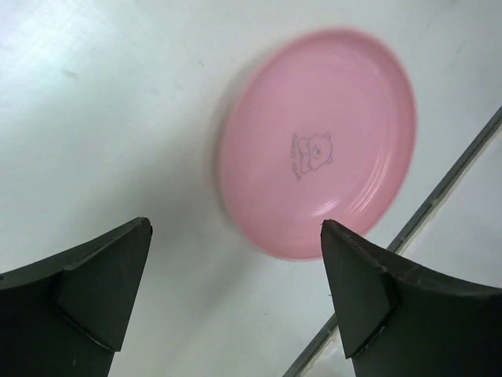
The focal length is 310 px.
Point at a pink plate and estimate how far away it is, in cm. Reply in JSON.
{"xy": [318, 144], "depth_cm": 28.7}
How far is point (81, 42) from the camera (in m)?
0.203
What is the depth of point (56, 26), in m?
0.196
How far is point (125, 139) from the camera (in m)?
0.229
